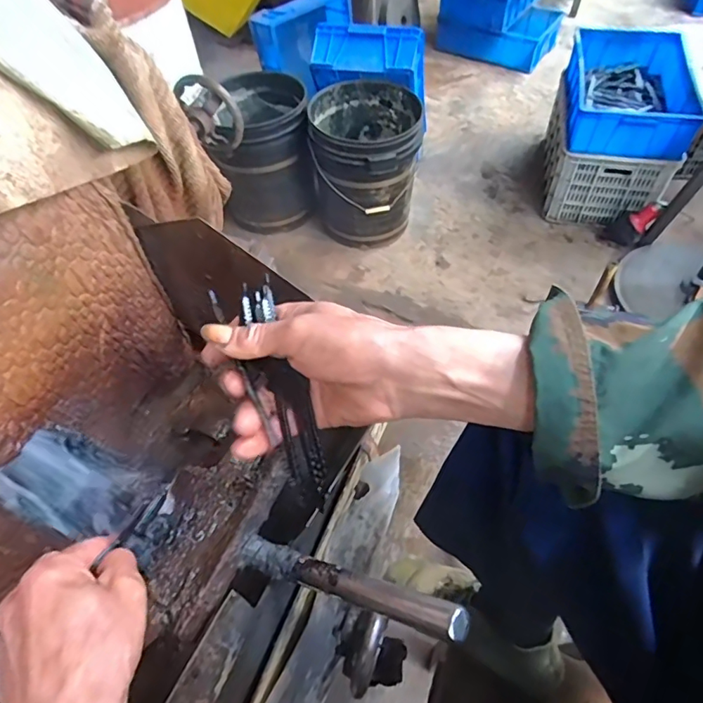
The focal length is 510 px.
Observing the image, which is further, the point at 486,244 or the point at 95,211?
the point at 486,244

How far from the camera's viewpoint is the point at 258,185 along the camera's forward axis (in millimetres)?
1756

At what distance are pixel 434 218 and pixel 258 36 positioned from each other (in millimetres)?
970

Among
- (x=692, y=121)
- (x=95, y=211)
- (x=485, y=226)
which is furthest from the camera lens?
(x=485, y=226)

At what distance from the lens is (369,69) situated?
168.6 centimetres

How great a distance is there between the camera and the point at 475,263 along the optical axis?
1.789 metres

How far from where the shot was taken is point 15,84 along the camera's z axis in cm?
39.8

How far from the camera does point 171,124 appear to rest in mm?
575

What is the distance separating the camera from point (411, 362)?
29.5cm

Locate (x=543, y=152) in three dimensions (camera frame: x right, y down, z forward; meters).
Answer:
(0.812, -0.842, 2.147)

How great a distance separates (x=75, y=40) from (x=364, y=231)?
1362 millimetres

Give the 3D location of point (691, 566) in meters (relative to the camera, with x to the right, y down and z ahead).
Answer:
(0.226, 0.143, 0.336)

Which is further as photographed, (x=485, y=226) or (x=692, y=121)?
(x=485, y=226)

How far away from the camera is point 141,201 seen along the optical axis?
22.82 inches

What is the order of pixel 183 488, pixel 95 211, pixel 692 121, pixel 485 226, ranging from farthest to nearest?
pixel 485 226, pixel 692 121, pixel 95 211, pixel 183 488

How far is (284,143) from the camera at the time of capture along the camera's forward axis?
1.642m

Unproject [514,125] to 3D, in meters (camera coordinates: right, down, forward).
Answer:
(0.760, -1.052, 2.357)

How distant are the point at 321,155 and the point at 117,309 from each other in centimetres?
120.9

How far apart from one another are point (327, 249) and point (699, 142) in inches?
54.85

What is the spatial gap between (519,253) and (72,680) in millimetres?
1755

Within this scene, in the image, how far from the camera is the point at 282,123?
5.286 ft

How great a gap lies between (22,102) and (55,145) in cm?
3.6

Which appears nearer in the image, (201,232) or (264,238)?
(201,232)
